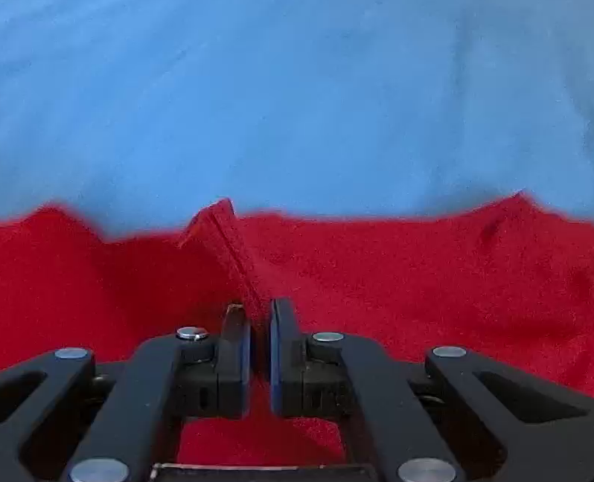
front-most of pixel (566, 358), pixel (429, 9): pixel (566, 358)
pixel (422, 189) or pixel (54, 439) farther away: pixel (422, 189)
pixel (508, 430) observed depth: 72 mm
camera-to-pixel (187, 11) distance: 413 mm
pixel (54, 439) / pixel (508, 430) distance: 67 mm
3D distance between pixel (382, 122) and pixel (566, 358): 191 mm
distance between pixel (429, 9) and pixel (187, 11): 233 mm
